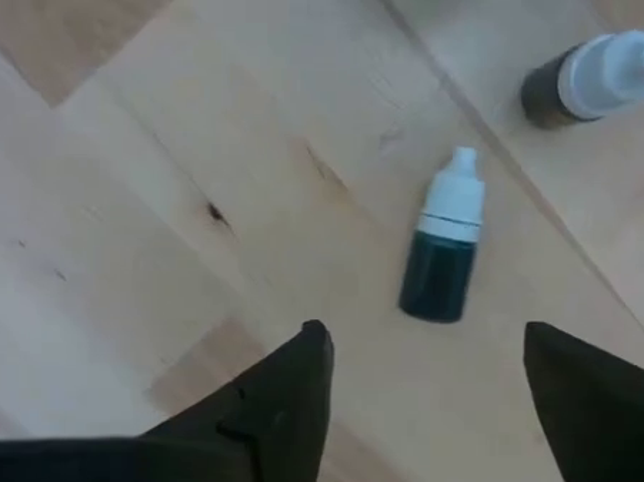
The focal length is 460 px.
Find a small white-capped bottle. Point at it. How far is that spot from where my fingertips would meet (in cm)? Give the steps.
Where the fingertips would meet: at (430, 338), depth ≈ 10.9 cm
Small white-capped bottle: at (607, 73), depth ≈ 9.6 cm
Forward = object depth - fingertip depth = 9.6 - 10.9 = -1.3 cm
Right of the fingertips ≈ 3.6 cm
Down from the fingertips ≈ -5.8 cm
Total distance = sqrt(forward^2 + right^2 + down^2) = sqrt((-1.3)^2 + 3.6^2 + (-5.8)^2) = 6.9 cm
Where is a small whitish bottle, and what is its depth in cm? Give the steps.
Location: (443, 251)
Edge pixels: (427, 320), (466, 148)
Size in the image = sqrt((466 - 427)^2 + (320 - 148)^2) = 176 px
Physical size ≈ 5.2 cm
Distance from the camera = focal length * physical size / size in the image = 460 * 5.2 / 176 = 13.6 cm
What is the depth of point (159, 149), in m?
0.13
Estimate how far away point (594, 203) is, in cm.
14.3
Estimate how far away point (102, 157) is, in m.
0.13
